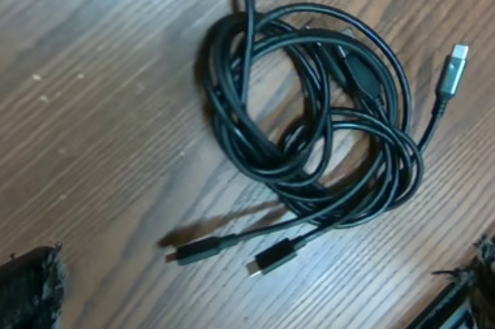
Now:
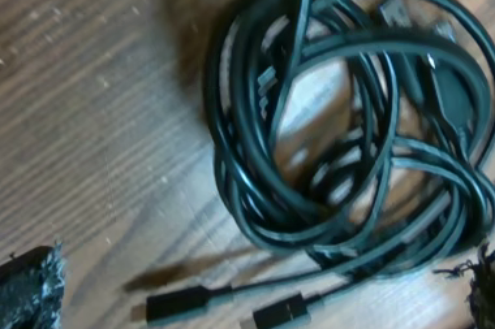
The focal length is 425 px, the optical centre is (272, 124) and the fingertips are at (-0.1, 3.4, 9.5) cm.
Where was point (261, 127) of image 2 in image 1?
[236, 92]
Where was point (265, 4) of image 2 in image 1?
[229, 24]
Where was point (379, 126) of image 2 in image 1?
[319, 99]
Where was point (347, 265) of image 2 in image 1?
[317, 211]
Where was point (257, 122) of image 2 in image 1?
[234, 90]
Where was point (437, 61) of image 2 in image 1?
[345, 51]
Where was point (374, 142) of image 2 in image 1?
[318, 109]
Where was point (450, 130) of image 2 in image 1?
[371, 102]
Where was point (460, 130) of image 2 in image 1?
[377, 100]
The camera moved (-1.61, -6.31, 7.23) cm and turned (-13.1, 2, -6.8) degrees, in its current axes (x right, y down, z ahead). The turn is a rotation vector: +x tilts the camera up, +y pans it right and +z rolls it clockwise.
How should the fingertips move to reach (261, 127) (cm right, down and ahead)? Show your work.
Same point in image 1: (236, 92)
Lens distortion: small
Corrected for the turn = (236, 92) rotated by (13.1, -2, 6.8) degrees = (229, -15)
Shift in y = -15 - 127 = -142 px
Pixels from centre = -15 - 124 = -139 px
Depth = (focal length · move down - pixels from centre · move ahead) / shift = (425 · (-6.31) - (-139) · 7.23) / (-142) = (-2681.75 - (-1004.97)) / (-142) = -1676.78 / (-142) = 11.8 cm
Right of the camera = (x - centre x) · depth / focal length = (261 - 272) · 11.8 / 425 = -0.3 cm
Down from the camera = (y - centre y) · depth / focal length = (127 - 124) · 11.8 / 425 = 0.1 cm
Offset = (right, down, depth) - fingertips = (-0.3, 0.1, 11.8) - (-0.1, 3.4, 9.5) = (-0.2, -3.3, 2.3) cm
If I closed now, would that point be between the fingertips? no
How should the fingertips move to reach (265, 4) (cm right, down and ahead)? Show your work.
Same point in image 1: (229, 24)
Lens distortion: small
Corrected for the turn = (229, 24) rotated by (13.1, -2, 6.8) degrees = (229, -93)
Shift in y = -93 - 4 = -97 px
Pixels from centre = -93 - 124 = -217 px
Depth = (focal length · move down - pixels from centre · move ahead) / shift = (425 · (-6.31) - (-217) · 7.23) / (-97) = (-2681.75 - (-1568.91)) / (-97) = -1112.84 / (-97) = 11.5 cm
Right of the camera = (x - centre x) · depth / focal length = (265 - 272) · 11.5 / 425 = -0.2 cm
Down from the camera = (y - centre y) · depth / focal length = (4 - 124) · 11.5 / 425 = -3.2 cm
Offset = (right, down, depth) - fingertips = (-0.2, -3.2, 11.5) - (-0.1, 3.4, 9.5) = (-0.1, -6.6, 2.0) cm
If I closed now, would that point be between the fingertips? no
